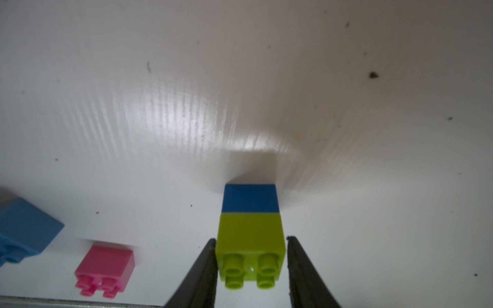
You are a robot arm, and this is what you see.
From where the picture was taken, the lime brick at pixel x=250, y=237 is about 8cm away.
